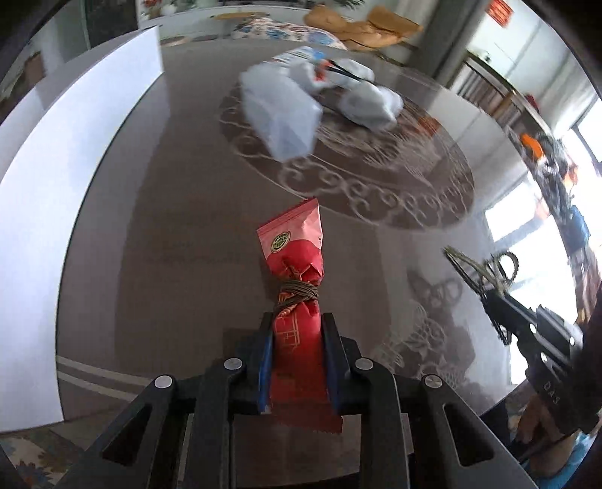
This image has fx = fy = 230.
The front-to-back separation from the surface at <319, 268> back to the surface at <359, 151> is 127 mm.
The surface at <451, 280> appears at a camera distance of 204 mm.
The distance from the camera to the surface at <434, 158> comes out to 276 mm.
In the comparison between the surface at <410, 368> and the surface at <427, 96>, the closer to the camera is the surface at <410, 368>.
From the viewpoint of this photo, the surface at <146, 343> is 143 mm away.
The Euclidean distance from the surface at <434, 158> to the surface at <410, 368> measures 291 mm.
